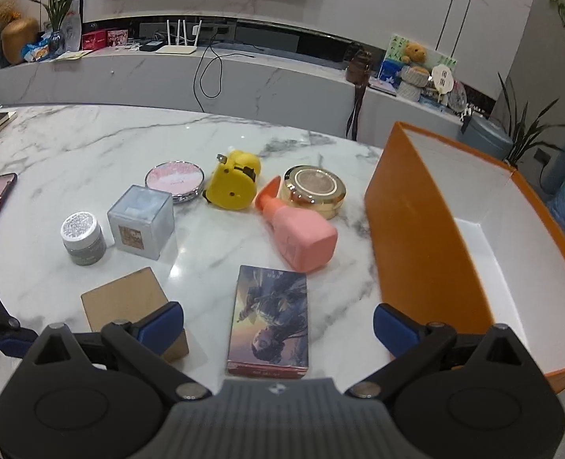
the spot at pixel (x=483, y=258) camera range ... 33.2 cm
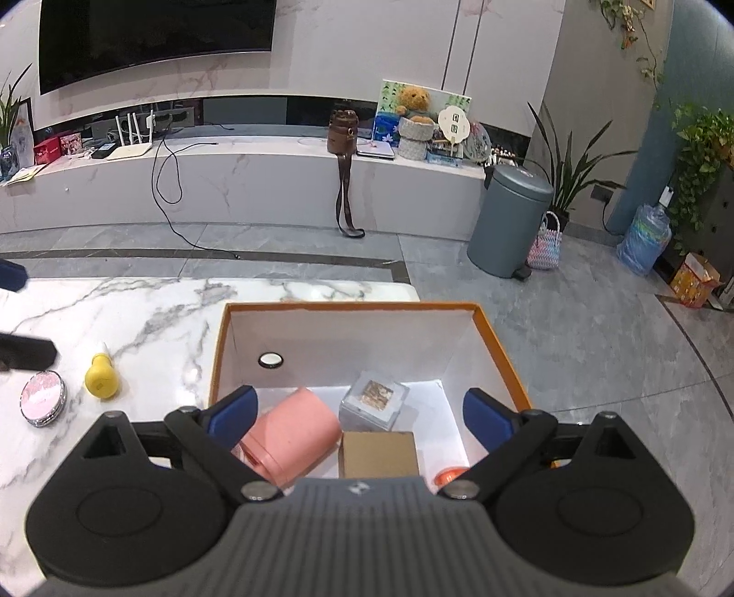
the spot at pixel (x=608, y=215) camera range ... 158.1 cm
